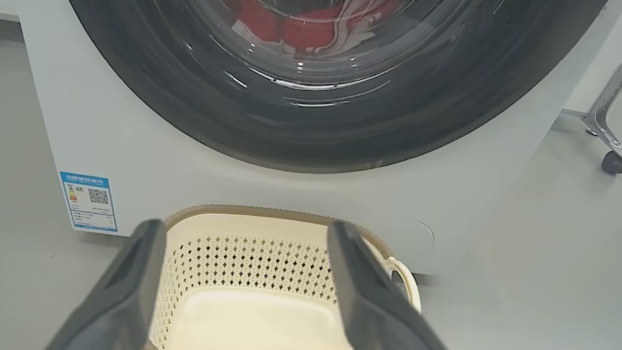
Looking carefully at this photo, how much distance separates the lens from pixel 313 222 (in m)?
0.49

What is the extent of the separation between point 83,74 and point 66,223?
27.8 centimetres

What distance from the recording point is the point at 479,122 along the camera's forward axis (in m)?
0.40

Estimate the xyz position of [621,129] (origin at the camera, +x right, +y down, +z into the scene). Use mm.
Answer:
(842, -125, 1204)

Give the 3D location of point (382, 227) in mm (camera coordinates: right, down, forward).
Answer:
(89, 68, 539)

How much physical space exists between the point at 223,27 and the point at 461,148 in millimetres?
280

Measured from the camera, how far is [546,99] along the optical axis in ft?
1.40

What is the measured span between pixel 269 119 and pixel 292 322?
0.920 feet

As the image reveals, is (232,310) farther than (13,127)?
No

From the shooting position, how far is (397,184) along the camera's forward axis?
49.1cm

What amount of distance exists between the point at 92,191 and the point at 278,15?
1.024 ft

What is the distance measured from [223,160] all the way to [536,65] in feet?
1.02

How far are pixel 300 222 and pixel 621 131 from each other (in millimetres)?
1119

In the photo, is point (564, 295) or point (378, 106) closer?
point (378, 106)

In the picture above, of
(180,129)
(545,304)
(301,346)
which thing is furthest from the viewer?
(545,304)

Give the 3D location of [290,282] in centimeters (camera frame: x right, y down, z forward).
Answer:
(-2.7, 14.2, 53.8)

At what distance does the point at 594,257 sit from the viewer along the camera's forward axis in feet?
2.54

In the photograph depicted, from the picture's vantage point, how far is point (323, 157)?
0.41m

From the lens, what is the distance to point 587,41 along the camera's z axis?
385mm

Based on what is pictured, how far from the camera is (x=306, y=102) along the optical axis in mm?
393

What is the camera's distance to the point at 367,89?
1.353 feet

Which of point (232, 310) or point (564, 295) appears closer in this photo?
point (232, 310)

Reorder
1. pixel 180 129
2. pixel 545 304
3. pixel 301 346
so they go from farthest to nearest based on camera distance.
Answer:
pixel 545 304 → pixel 301 346 → pixel 180 129
